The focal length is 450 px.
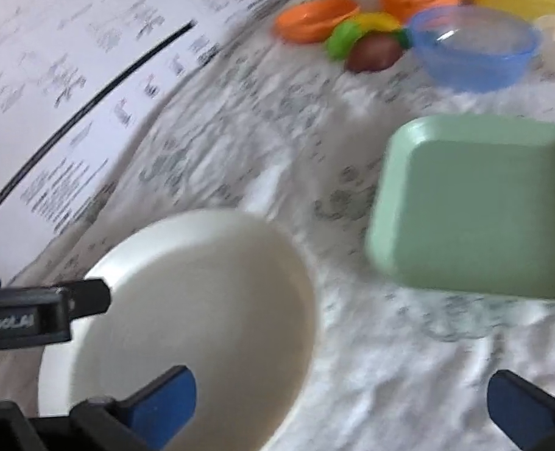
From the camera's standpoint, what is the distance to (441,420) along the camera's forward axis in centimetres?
18.2

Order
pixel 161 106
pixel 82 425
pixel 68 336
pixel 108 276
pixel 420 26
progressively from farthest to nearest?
pixel 161 106 → pixel 420 26 → pixel 108 276 → pixel 68 336 → pixel 82 425

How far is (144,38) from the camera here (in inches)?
20.10

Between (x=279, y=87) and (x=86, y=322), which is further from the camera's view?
(x=279, y=87)

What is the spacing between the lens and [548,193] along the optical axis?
0.24m

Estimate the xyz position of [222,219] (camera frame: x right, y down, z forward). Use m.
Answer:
(-0.035, -0.004, 0.292)

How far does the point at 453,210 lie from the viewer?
25.6cm

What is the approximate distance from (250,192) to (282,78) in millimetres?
165

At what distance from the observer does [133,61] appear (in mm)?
496

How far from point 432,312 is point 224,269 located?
12.5 centimetres

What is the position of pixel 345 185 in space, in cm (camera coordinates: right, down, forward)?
(4.5, -2.7, 30.1)

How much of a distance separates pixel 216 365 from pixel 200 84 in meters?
0.35

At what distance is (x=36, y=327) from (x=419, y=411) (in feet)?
0.55

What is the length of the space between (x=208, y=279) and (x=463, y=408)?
0.16 m

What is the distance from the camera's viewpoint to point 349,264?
0.26 m

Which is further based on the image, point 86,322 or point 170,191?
point 170,191

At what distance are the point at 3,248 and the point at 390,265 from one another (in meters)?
0.36

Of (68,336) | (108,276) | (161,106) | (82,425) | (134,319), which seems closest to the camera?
(82,425)

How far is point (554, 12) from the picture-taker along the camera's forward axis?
35.4 centimetres

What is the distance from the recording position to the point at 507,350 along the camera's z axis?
7.59 inches

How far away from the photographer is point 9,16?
1.417ft

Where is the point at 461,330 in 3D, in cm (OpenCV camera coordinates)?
(9.1, 5.2, 20.8)

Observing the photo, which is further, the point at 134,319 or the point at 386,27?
the point at 386,27
